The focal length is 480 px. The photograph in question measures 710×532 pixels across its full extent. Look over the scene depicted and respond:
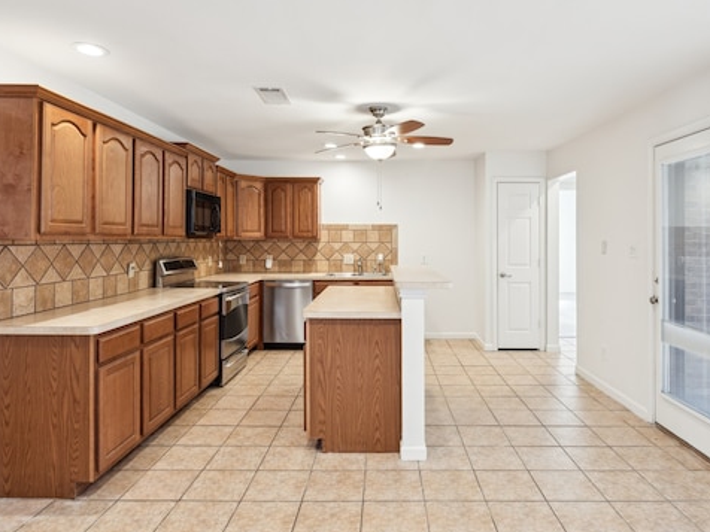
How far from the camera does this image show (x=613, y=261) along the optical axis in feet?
13.3

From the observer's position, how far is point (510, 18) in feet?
7.57

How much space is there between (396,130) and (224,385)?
2.76 m

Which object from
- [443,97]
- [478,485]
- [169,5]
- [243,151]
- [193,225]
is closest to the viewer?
[169,5]

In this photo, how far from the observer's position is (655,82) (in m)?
3.15

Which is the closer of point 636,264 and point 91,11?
point 91,11

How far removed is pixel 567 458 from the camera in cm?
293

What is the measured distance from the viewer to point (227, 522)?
2.28 m

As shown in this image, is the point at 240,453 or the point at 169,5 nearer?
the point at 169,5

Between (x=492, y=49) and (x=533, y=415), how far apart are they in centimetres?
266

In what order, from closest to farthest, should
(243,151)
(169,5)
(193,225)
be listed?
1. (169,5)
2. (193,225)
3. (243,151)

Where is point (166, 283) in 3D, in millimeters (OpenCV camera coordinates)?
(-1764, 168, 4475)

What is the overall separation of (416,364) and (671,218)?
2.09m

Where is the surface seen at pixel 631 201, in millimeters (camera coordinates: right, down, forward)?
(2186, -506, 3739)

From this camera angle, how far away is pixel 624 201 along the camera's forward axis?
3852mm

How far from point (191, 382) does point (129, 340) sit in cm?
105

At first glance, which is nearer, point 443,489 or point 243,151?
point 443,489

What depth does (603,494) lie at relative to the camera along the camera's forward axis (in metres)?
2.51

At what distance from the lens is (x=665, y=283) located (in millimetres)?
3366

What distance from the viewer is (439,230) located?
6399 millimetres

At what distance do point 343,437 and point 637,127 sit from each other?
10.5 ft

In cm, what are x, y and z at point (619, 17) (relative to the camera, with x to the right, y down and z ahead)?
(127, -119, 227)

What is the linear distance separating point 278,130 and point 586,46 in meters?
2.84
